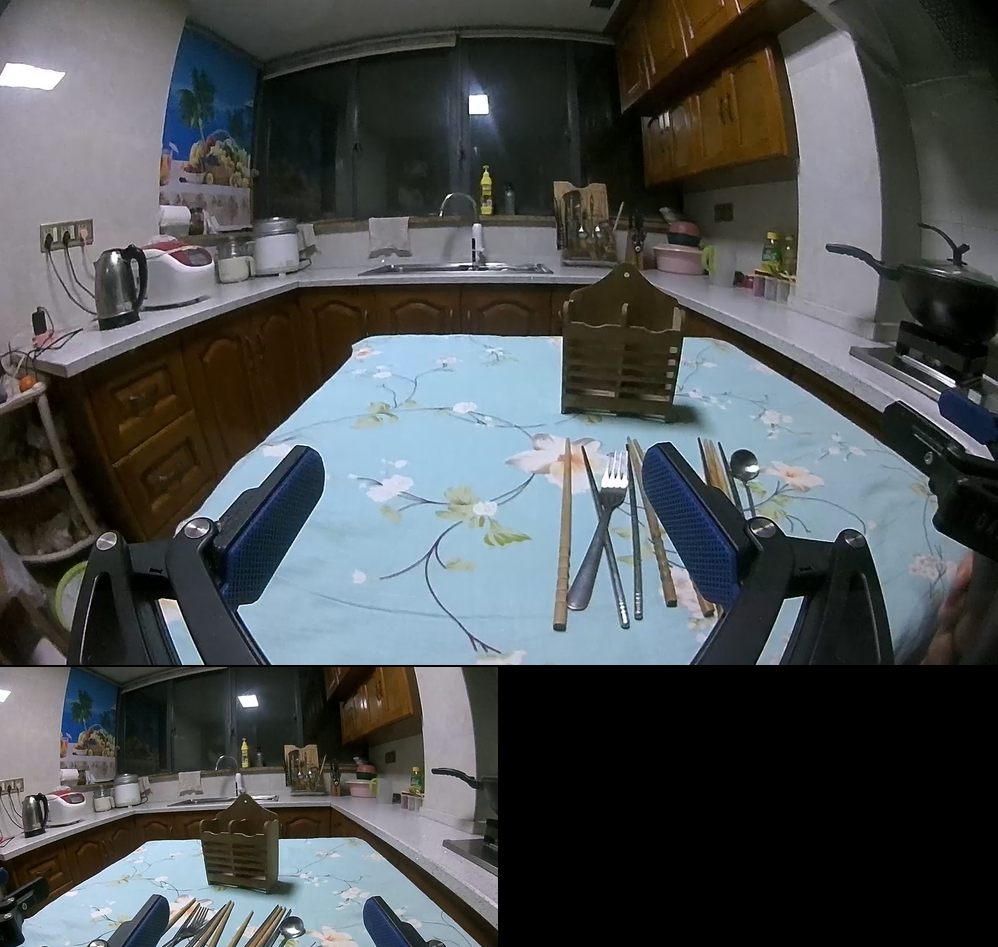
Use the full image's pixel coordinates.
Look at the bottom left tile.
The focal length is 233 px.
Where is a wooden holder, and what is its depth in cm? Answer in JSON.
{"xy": [240, 850], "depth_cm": 43.7}
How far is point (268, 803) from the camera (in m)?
1.499
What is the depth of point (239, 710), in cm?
204.3
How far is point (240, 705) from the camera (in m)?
2.035
